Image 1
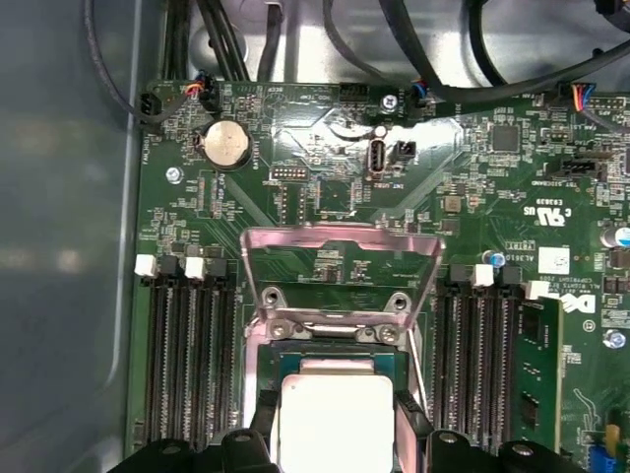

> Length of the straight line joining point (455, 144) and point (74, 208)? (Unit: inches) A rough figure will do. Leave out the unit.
6
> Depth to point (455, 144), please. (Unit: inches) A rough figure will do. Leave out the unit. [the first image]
7
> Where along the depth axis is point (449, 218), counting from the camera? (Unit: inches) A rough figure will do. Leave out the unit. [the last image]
7
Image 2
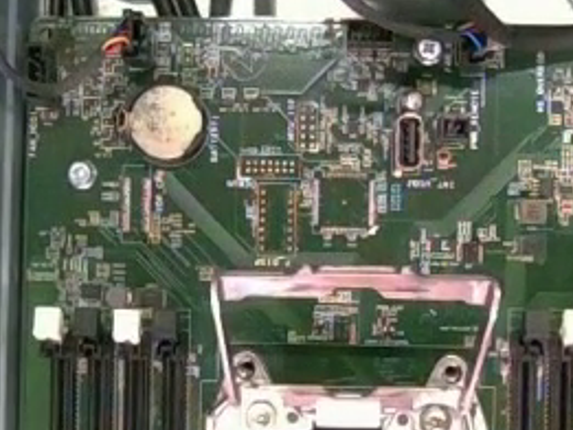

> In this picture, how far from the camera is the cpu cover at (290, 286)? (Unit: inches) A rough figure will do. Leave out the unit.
9
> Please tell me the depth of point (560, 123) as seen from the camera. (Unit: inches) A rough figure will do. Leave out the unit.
9
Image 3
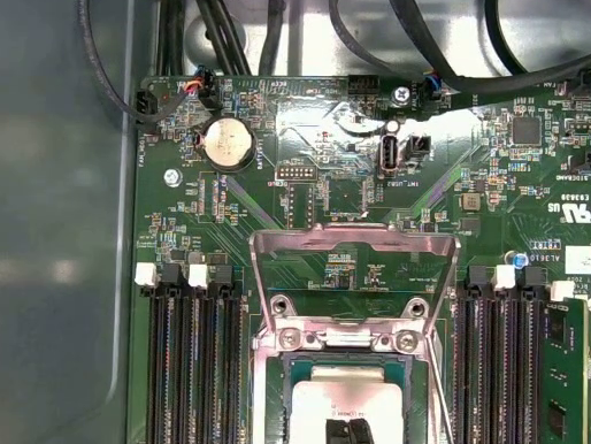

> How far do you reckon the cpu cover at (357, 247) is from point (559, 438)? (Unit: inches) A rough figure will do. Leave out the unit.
4
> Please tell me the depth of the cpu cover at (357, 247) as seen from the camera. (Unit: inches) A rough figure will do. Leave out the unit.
7
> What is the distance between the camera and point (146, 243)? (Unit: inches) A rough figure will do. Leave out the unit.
8
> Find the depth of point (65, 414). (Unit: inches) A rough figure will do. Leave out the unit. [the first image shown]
5
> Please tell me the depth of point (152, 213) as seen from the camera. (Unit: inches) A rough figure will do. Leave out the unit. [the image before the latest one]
9
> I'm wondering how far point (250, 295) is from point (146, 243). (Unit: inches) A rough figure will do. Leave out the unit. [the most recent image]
2
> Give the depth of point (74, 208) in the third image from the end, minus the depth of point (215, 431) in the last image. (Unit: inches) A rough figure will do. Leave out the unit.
-2
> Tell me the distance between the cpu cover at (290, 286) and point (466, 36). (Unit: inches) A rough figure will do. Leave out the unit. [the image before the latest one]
3
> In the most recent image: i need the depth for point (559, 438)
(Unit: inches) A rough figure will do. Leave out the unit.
6
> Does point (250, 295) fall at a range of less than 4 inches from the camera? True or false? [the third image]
False
